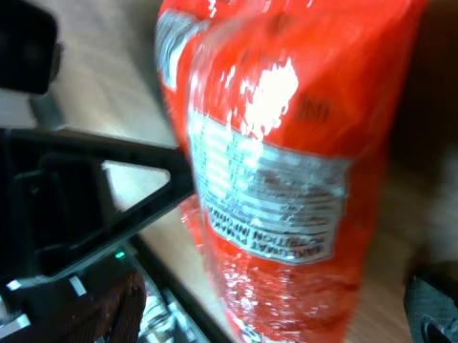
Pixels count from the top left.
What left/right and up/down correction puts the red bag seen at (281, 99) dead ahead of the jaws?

right 1 millimetre, up 59 millimetres

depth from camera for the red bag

59 millimetres

